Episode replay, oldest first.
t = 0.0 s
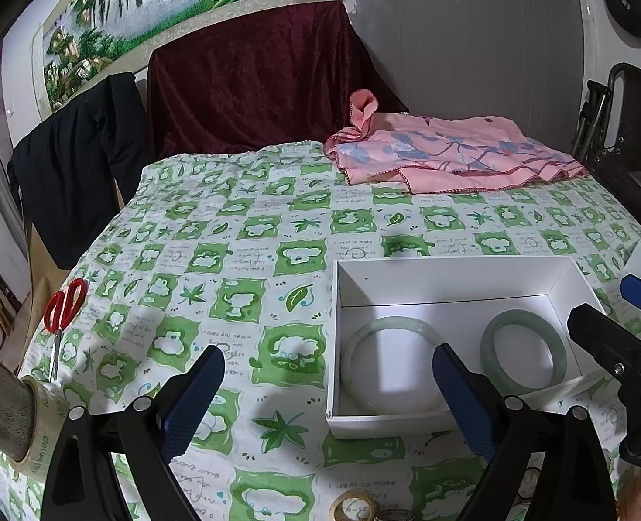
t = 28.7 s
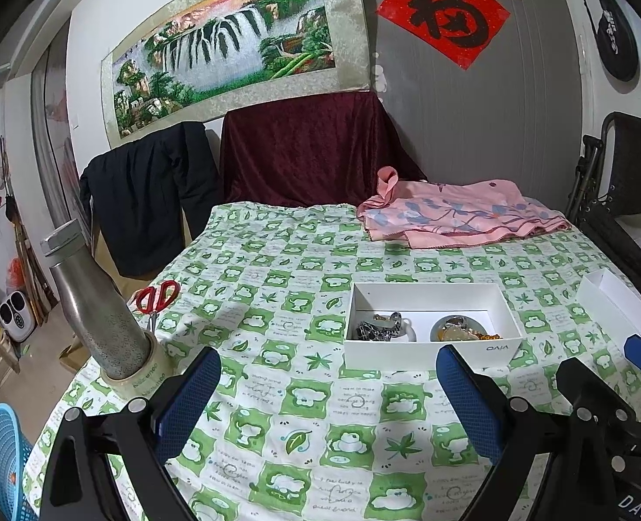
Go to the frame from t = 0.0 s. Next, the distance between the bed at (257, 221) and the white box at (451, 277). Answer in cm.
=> 20.4 cm
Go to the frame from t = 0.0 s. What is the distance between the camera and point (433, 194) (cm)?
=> 29.3 cm
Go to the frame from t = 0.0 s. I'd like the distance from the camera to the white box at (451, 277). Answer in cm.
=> 16.0 cm
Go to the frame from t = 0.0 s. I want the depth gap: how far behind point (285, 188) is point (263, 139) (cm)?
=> 13.3 cm
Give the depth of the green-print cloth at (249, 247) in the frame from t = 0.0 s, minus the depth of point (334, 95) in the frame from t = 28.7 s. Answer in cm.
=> -29.8 cm
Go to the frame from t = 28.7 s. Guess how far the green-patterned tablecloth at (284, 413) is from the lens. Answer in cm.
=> 22.2 cm
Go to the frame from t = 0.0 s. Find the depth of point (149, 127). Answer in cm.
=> 45.4 cm
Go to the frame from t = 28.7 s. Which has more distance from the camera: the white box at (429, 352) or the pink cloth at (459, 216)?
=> the pink cloth
